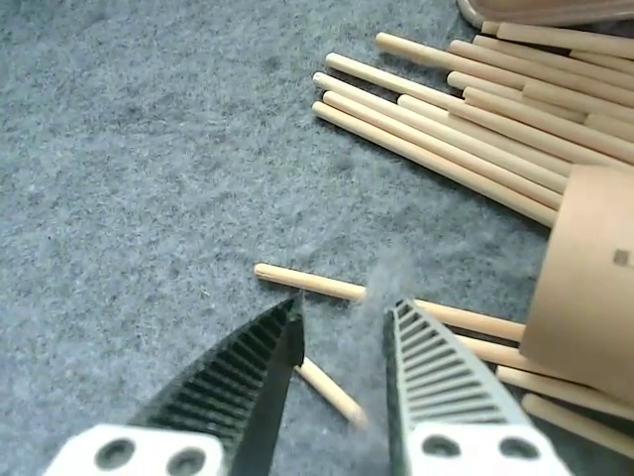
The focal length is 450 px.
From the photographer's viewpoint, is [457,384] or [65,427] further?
[65,427]

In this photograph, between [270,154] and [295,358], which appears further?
[270,154]

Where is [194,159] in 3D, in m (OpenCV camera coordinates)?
(-0.052, -0.034, 0.193)

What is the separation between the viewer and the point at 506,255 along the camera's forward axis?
15.3cm

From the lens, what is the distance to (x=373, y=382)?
0.493 ft

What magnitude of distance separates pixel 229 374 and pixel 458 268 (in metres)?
0.092

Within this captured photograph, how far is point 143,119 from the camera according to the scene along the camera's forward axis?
0.676 ft

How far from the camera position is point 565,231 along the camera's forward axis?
101 millimetres

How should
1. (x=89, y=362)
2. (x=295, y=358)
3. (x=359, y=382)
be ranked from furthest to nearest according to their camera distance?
1. (x=89, y=362)
2. (x=359, y=382)
3. (x=295, y=358)

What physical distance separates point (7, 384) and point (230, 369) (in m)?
0.138

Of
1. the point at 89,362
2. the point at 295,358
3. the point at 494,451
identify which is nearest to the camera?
the point at 494,451

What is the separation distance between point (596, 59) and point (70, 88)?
0.230 metres

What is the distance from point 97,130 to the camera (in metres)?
0.210

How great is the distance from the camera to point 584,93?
0.518 feet

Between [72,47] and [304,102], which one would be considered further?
[72,47]

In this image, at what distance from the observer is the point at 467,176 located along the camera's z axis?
159 millimetres

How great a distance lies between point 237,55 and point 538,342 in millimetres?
171

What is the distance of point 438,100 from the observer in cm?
17.0

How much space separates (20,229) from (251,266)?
0.372ft

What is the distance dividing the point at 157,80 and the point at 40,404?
0.147m

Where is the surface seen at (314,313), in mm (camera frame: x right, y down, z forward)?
(-1, 27, 162)

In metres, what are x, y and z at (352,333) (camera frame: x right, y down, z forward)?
(0.013, 0.033, 0.157)

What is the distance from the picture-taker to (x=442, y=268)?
0.515ft
